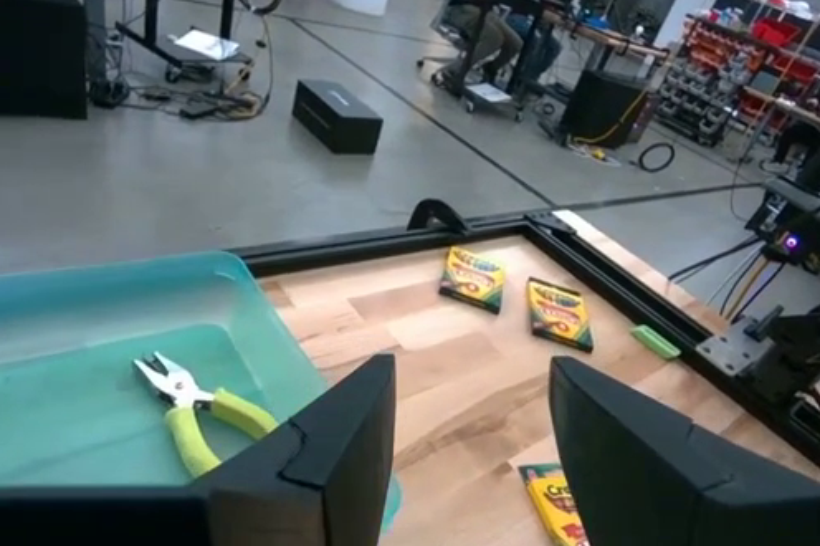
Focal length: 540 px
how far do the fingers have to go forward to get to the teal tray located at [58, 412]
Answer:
19.6 cm
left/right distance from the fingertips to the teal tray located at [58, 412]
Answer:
left: 24.7 cm
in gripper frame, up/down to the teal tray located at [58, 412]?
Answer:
down: 14.0 cm
